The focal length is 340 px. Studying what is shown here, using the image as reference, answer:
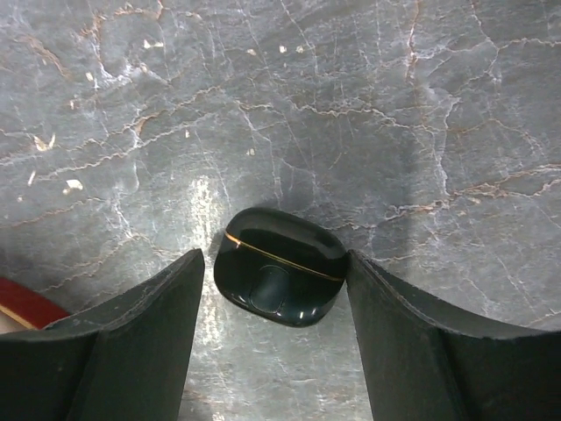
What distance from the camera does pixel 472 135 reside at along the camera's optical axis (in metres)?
0.14

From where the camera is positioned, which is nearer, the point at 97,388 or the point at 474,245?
the point at 97,388

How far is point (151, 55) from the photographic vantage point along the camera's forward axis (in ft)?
0.49

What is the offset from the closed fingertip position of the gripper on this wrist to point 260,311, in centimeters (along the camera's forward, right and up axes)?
(-1.1, -0.5, -2.0)

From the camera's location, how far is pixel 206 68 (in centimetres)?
14.9

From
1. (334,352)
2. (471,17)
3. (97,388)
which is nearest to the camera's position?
(97,388)

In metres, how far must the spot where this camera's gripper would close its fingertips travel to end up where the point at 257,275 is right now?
0.02

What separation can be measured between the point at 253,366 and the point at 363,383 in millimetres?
53

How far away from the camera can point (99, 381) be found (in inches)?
2.45

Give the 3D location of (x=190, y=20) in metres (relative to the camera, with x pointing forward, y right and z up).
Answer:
(0.146, -0.038, 0.082)

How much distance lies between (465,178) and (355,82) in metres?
0.06

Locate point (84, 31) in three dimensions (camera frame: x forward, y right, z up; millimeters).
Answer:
(153, -88, 81)

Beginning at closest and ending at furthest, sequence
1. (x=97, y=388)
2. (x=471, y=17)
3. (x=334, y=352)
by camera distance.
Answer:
(x=97, y=388) < (x=471, y=17) < (x=334, y=352)

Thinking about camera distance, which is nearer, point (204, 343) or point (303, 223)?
point (303, 223)

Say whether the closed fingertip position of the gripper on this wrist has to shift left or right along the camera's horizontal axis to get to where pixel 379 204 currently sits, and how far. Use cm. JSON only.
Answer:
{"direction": "right", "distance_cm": 4.5}

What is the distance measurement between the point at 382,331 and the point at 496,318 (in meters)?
0.08

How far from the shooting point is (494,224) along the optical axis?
0.14 meters

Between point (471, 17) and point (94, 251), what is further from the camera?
point (94, 251)

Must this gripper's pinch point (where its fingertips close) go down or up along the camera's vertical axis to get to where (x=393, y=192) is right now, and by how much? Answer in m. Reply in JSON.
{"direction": "up", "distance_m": 0.029}

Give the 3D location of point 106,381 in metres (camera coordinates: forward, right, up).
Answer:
(0.065, -0.033, -0.033)

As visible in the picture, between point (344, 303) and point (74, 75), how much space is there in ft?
0.54

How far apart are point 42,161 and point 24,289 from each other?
0.217 ft

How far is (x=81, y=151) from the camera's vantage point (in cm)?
16.2

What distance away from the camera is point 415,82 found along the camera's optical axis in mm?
138

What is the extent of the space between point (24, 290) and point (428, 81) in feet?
0.70

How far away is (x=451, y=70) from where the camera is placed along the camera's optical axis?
0.446ft

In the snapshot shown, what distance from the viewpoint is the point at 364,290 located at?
0.12m
